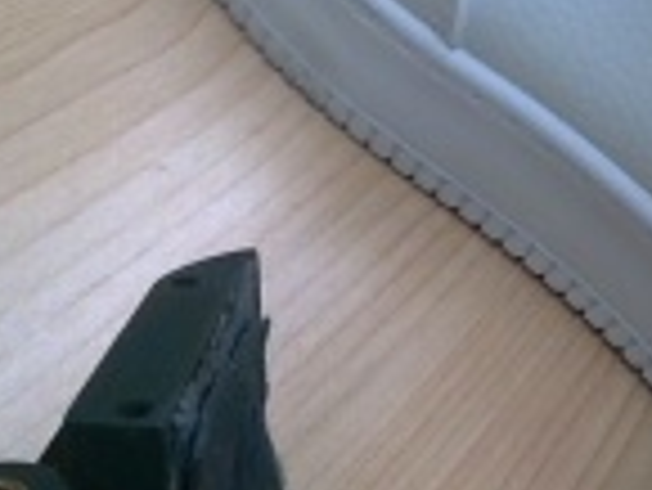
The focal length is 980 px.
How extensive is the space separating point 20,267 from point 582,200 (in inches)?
3.53

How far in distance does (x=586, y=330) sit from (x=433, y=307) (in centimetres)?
3.1

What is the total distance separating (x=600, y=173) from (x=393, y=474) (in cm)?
5.8

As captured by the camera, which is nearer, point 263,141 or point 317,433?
point 317,433

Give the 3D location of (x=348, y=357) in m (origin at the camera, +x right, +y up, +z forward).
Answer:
(0.004, -0.019, 0.163)

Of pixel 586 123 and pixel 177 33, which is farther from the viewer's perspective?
pixel 177 33

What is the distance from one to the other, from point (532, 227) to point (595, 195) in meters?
0.017

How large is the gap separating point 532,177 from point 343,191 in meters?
0.035

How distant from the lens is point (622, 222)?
0.507 feet

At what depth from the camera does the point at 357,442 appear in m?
0.156

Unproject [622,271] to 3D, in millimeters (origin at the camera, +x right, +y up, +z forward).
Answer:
(50, -5, 162)

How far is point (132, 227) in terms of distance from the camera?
0.535 ft

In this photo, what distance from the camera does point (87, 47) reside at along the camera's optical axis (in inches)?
6.97

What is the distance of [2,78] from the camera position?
0.556 ft

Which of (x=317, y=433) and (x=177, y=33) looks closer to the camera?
(x=317, y=433)

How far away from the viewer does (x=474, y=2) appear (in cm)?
15.3

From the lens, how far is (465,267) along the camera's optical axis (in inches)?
7.00

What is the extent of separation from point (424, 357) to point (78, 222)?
61 millimetres

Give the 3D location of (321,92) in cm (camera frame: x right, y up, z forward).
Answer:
(0.0, 2.8, 18.1)

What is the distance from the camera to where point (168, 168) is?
0.558 feet

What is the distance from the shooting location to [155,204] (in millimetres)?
166
